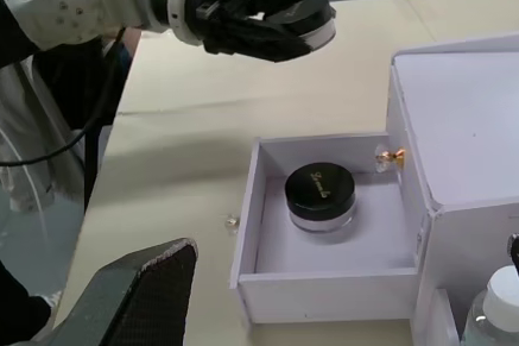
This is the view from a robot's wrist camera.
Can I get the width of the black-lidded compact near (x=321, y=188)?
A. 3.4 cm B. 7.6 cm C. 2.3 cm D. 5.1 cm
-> D.
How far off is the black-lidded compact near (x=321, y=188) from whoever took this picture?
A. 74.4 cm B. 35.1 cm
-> B.
